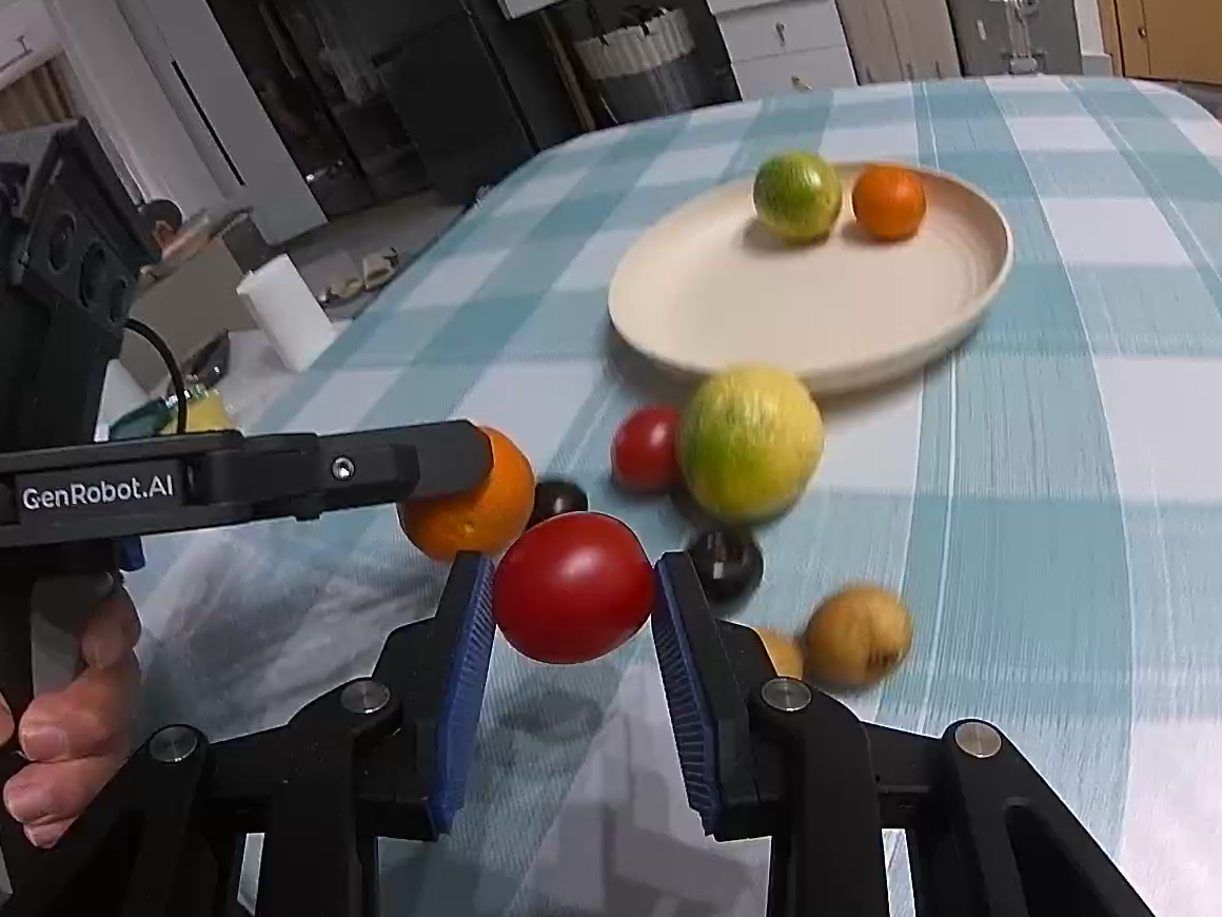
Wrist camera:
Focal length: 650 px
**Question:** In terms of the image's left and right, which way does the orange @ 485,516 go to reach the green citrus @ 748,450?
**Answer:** Right

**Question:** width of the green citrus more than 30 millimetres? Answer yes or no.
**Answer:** Yes

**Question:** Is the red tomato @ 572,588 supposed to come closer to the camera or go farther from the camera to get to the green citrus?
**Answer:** Farther

